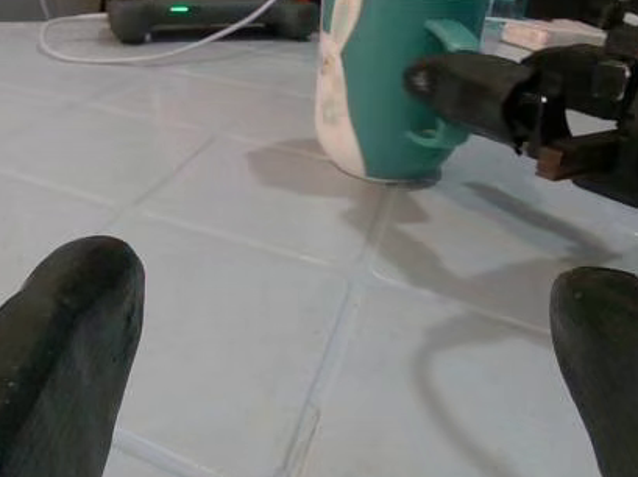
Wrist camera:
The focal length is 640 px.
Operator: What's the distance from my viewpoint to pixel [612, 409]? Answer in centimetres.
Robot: 8.4
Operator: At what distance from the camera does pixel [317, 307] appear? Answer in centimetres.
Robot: 23.5
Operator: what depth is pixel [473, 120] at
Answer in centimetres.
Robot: 24.5
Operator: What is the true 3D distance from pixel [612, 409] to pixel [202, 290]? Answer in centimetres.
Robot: 17.4
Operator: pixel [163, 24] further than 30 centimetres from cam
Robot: yes
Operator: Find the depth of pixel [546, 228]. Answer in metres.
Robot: 0.308
